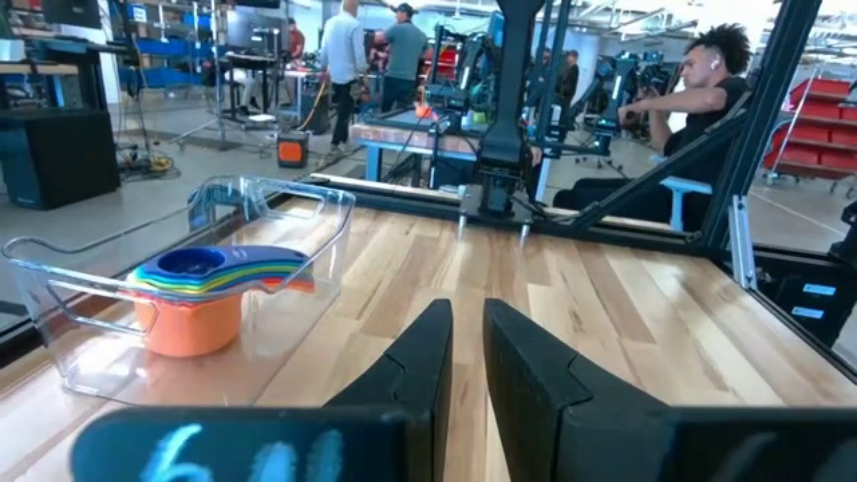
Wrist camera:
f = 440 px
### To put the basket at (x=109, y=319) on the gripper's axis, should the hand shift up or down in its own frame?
Shift down.

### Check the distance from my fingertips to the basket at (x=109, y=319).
Looks like 420 mm.

